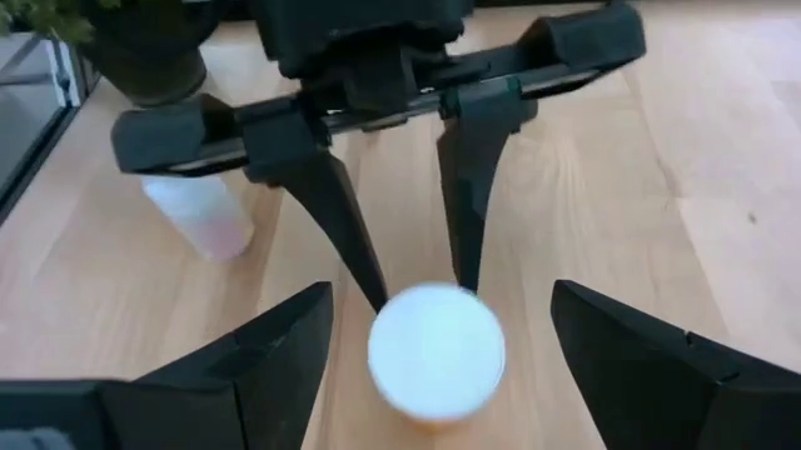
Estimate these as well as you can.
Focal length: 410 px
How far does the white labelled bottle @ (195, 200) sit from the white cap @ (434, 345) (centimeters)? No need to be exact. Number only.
14
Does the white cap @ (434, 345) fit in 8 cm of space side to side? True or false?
true
